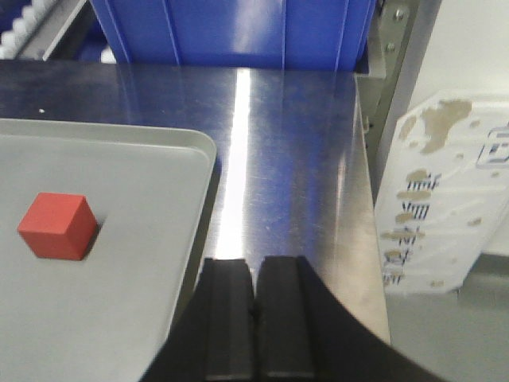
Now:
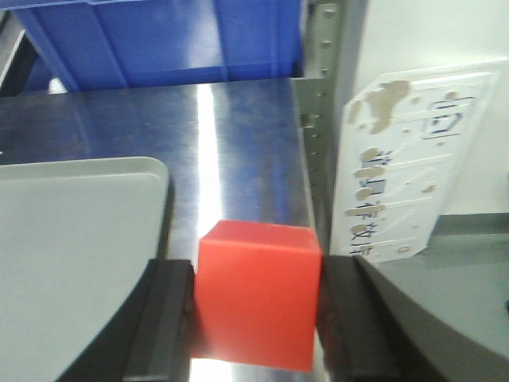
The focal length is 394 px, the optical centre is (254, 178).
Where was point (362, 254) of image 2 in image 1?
[391, 282]
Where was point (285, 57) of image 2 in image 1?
[351, 50]
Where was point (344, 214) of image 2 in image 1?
[380, 236]
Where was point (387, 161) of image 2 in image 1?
[435, 185]
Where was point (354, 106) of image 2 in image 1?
[408, 121]
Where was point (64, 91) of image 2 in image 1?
[116, 61]
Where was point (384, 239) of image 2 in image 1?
[418, 269]
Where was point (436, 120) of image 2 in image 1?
[493, 148]
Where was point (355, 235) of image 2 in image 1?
[387, 260]
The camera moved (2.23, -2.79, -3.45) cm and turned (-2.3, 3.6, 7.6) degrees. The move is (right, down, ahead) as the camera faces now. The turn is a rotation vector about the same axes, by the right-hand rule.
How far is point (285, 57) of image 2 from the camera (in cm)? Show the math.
In image 1: (351, 50)
Lens distortion: small
With the camera's turn undone = (351, 50) rotated by (2.3, -3.6, -7.6) degrees = (308, 24)
Parallax in y = 24 - 57 = -33 px
Pixels from centre = 24 - 178 = -154 px
Depth = (focal length · move down - pixels from centre · move ahead) / parallax = (394 · (-2.79) - (-154) · (-3.45)) / (-33) = (-1099.26 - 531.3) / (-33) = -1630.56 / (-33) = 49.4 cm
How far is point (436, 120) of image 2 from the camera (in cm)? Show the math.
In image 1: (493, 148)
Lens distortion: small
With the camera's turn undone = (493, 148) rotated by (2.3, -3.6, -7.6) degrees = (455, 105)
Parallax in x = 455 - 436 = 19 px
Pixels from centre = 455 - 254 = 201 px
Depth = (focal length · move right - pixels from centre · move ahead) / parallax = (394 · 2.23 - 201 · (-3.45)) / 19 = (878.62 - (-693.45)) / 19 = 1572.07 / 19 = 82.7 cm
